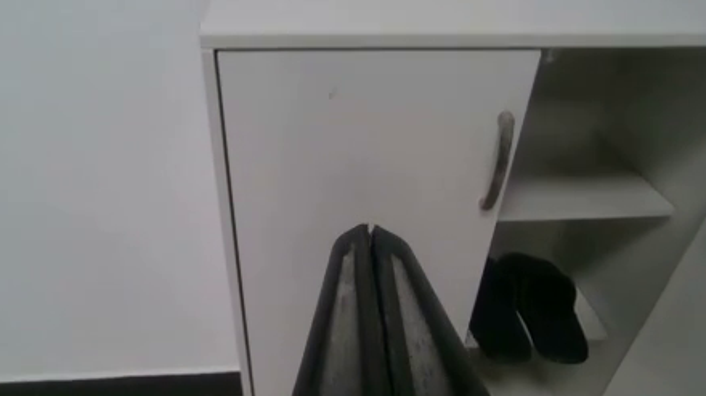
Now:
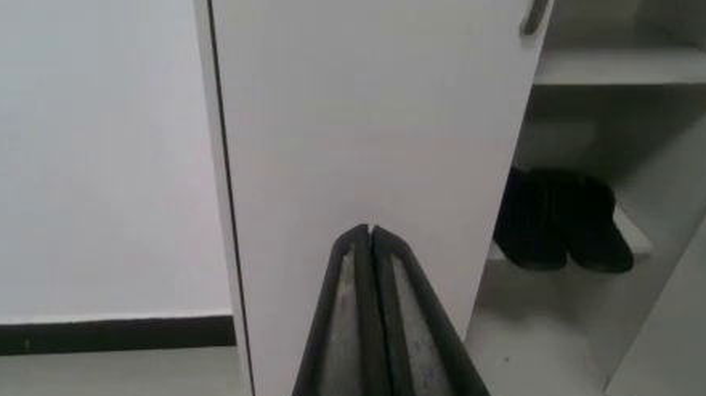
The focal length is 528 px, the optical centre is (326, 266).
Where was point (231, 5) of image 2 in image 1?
[248, 202]
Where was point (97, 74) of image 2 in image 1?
[123, 181]
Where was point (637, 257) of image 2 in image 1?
[593, 344]
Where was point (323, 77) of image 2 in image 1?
[321, 245]
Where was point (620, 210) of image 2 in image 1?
[581, 298]
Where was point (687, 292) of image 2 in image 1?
[633, 381]
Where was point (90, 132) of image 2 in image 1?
[115, 226]
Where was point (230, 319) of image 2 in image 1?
[236, 375]
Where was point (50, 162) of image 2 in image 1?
[79, 250]
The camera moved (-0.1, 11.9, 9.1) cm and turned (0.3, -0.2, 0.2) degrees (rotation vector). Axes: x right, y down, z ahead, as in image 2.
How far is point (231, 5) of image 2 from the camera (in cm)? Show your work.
In image 1: (248, 202)
Lens distortion: small
With the camera's turn undone = (248, 202) rotated by (-0.3, 0.2, -0.2) degrees = (250, 205)
Disparity in y = 205 - 5 = 200 px
Pixels from centre = 205 - 266 = -61 px
Depth = (focal length × move down - pixels from centre × move ahead) / disparity = (528 × 11.9 - (-61) × 9.1) / 200 = (6283.2 - (-555.1)) / 200 = 6838.3 / 200 = 34.2 cm
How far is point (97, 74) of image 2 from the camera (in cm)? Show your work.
In image 1: (123, 181)
Lens distortion: small
With the camera's turn undone = (123, 181) rotated by (-0.3, 0.2, -0.2) degrees = (125, 185)
Disparity in y = 185 - 74 = 111 px
Pixels from centre = 185 - 266 = -81 px
Depth = (focal length × move down - pixels from centre × move ahead) / disparity = (528 × 11.9 - (-81) × 9.1) / 111 = (6283.2 - (-737.1)) / 111 = 7020.3 / 111 = 63.2 cm
